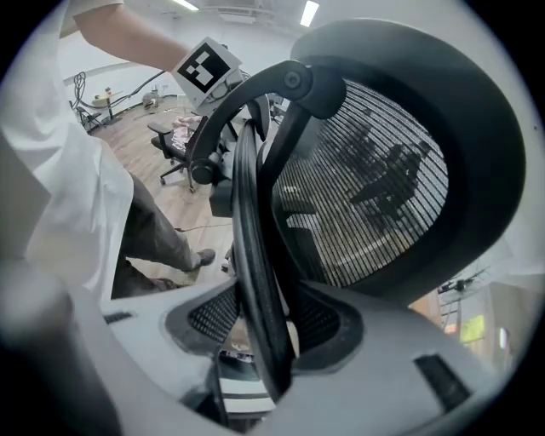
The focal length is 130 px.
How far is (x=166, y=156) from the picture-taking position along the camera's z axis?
81.7 centimetres

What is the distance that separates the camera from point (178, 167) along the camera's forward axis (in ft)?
3.64

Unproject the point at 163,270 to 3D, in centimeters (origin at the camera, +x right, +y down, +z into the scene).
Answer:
(-78.8, 39.6, 75.6)

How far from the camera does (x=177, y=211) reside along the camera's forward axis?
1.01 m

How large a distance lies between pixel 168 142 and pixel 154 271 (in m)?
1.00

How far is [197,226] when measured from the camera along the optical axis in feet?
3.38

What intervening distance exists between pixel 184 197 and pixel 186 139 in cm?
54.2

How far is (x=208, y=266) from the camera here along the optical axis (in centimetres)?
90.6

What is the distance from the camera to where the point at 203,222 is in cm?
106.3

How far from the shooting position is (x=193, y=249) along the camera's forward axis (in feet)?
3.04

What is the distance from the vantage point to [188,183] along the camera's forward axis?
1191 millimetres

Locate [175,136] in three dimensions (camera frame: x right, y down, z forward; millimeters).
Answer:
(-817, -710, 871)

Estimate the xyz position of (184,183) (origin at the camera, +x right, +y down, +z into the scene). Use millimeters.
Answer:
(-879, -353, 1174)

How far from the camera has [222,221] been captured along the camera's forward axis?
3.733 ft
